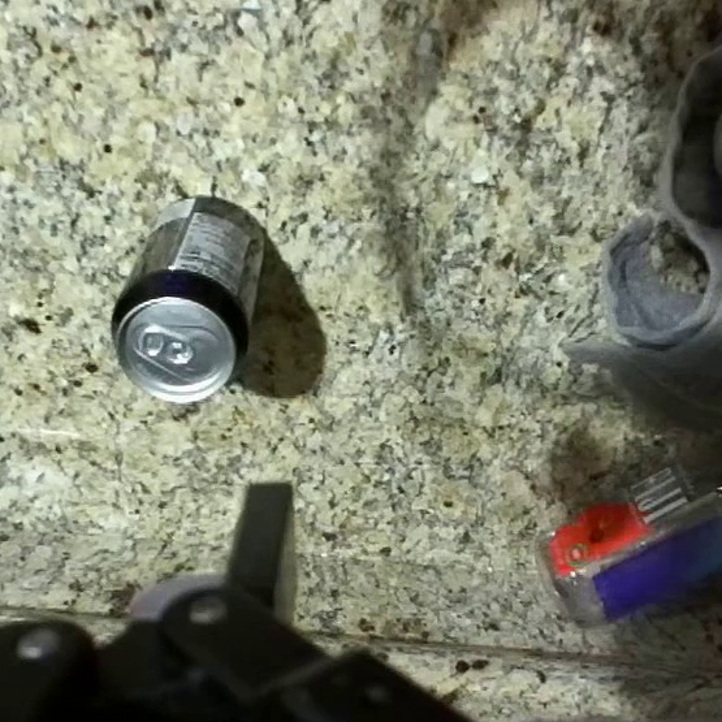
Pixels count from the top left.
[request] Would the can at <181, 320> make it through a 7.7 centimeters-wide passage? Write 1 for yes and 0 for no.
[reply] 1
